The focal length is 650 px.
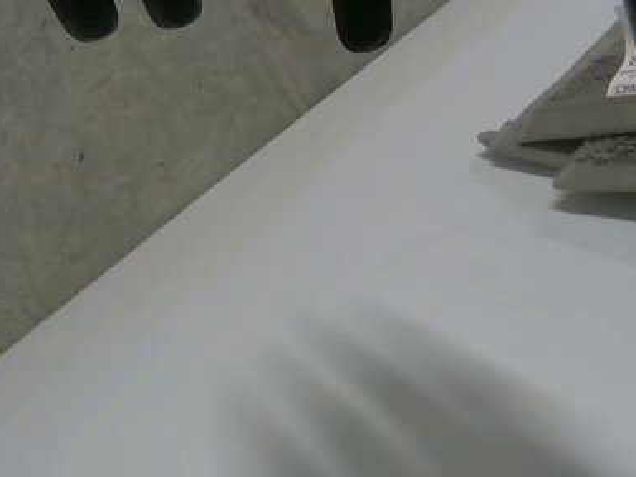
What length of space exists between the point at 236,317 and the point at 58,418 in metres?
0.142

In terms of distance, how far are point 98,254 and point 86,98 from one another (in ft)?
0.486

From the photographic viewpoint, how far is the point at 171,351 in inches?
16.94

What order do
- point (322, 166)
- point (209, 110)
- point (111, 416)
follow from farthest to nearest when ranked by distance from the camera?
point (209, 110) > point (322, 166) > point (111, 416)

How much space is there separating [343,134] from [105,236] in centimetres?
25.3

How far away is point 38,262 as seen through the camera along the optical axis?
2.047 ft

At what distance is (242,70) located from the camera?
66.4cm

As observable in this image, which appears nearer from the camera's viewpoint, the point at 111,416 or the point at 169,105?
the point at 111,416

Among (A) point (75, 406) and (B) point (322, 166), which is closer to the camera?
(A) point (75, 406)

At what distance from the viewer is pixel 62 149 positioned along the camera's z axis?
612 millimetres

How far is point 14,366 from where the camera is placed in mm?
581

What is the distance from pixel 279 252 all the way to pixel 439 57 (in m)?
0.276

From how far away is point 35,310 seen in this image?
63.0cm

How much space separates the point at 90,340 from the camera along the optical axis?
52.6 cm

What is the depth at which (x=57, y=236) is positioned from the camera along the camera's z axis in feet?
2.051

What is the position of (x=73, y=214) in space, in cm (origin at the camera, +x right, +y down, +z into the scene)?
(-22.9, -2.3, 62.7)

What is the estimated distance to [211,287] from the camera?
0.476 meters

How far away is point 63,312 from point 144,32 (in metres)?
0.273

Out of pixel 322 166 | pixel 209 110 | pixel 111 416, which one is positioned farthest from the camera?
pixel 209 110

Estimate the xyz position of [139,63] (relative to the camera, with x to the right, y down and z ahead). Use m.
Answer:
(-0.169, -0.167, 0.623)

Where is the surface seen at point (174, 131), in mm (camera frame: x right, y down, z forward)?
(-140, -106, 648)

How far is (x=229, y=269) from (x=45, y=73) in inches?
10.65
